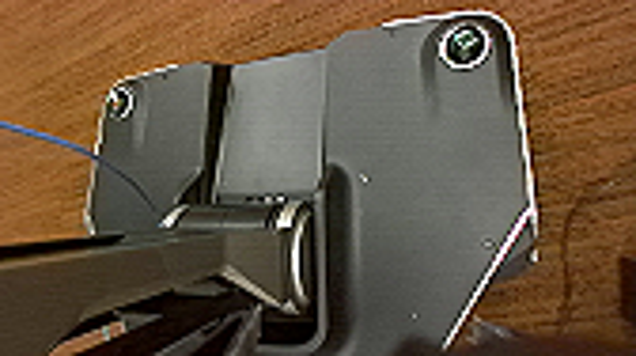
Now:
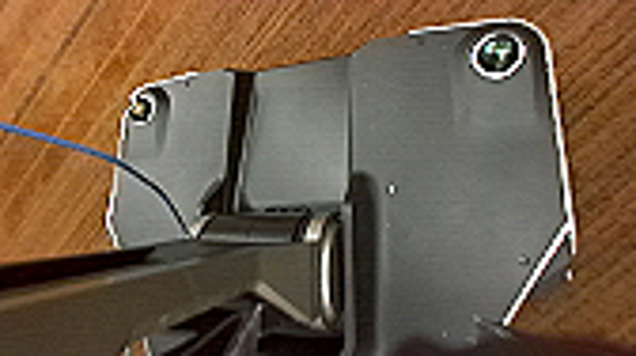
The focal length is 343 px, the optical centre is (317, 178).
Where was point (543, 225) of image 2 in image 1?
[506, 210]
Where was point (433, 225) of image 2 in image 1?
[403, 211]
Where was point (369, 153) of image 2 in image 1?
[342, 143]
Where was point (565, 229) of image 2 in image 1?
[527, 213]
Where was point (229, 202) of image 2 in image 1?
[206, 194]
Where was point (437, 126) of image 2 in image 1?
[407, 116]
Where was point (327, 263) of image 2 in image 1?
[298, 248]
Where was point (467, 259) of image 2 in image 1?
[435, 244]
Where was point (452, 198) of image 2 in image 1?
[421, 186]
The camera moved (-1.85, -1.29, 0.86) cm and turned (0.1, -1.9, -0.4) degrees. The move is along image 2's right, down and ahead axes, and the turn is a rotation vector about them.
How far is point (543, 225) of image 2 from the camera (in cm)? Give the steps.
Same point in image 1: (506, 210)
Lens distortion: small
With the camera's turn undone = (506, 210) rotated by (-0.1, 1.9, 0.4) degrees = (521, 213)
Parallax in x = 521 - 543 = -22 px
Pixels from centre = 521 - 317 = 204 px
Depth = (focal length * move right - pixels from centre * move ahead) / parallax = (343 * (-1.85) - 204 * 0.86) / (-22) = (-634.55 - 175.44) / (-22) = -809.99 / (-22) = 36.8 cm
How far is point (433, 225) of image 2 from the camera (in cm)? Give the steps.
Same point in image 1: (403, 211)
Lens distortion: small
With the camera's turn undone = (403, 211) rotated by (-0.1, 1.9, 0.4) degrees = (415, 213)
Parallax in x = 415 - 433 = -18 px
Pixels from centre = 415 - 317 = 98 px
Depth = (focal length * move right - pixels from centre * move ahead) / parallax = (343 * (-1.85) - 98 * 0.86) / (-18) = (-634.55 - 84.28) / (-18) = -718.83 / (-18) = 39.9 cm
